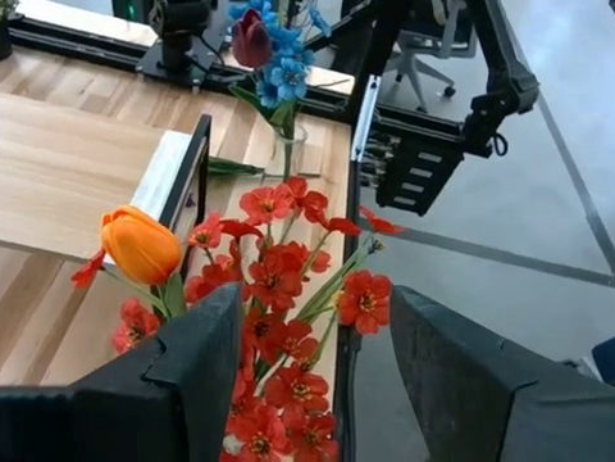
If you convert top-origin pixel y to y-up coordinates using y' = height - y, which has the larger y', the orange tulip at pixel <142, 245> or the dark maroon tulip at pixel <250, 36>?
the dark maroon tulip
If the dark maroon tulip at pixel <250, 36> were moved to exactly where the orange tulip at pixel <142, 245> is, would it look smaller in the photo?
no
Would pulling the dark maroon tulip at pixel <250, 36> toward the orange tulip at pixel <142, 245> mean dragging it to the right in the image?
no
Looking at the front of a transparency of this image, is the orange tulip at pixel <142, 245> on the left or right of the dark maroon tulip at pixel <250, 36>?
left
